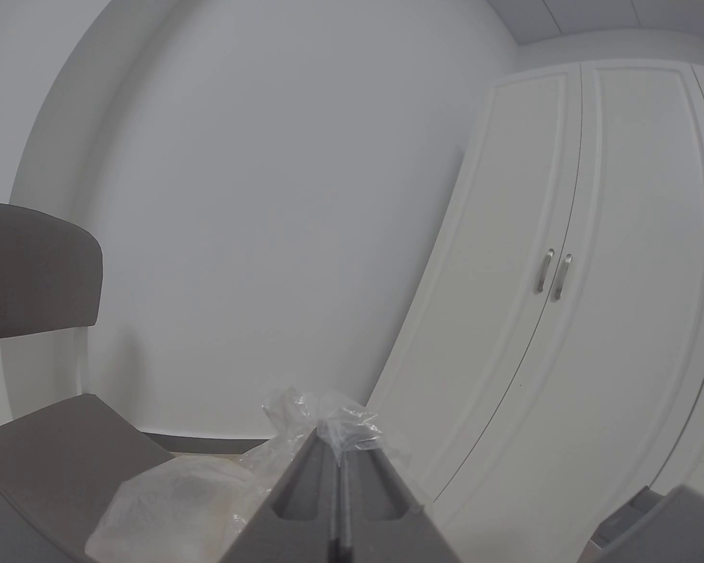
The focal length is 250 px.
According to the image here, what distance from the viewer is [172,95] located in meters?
0.483

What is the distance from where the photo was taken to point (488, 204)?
26.86 inches

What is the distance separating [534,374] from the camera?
0.465m

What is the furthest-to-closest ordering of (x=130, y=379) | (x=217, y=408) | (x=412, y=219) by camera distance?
(x=412, y=219) → (x=217, y=408) → (x=130, y=379)

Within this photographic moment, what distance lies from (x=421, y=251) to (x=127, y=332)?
1.131m

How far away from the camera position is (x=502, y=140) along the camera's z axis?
67.9cm

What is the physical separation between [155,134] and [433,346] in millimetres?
993

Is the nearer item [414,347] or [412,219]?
[414,347]

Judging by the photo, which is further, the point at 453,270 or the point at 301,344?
the point at 301,344

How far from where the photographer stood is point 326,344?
937 mm

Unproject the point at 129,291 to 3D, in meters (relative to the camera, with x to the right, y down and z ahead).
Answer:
(-0.626, 0.018, 0.545)

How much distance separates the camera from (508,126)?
2.184ft

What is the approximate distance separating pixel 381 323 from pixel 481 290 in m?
0.503

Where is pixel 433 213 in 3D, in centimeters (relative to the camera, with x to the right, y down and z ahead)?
(36.1, -30.1, 105.9)

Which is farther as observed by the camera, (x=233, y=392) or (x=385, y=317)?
(x=385, y=317)

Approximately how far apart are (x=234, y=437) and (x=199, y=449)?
0.152 meters

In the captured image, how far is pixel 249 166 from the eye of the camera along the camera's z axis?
650mm

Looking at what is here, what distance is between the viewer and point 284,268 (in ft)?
2.556

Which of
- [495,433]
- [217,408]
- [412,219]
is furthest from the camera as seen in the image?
[412,219]

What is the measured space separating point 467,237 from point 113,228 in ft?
3.333

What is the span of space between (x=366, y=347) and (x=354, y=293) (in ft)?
0.871

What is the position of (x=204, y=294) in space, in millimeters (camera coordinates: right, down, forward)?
(-439, 35, 667)

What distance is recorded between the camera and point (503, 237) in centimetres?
62.3
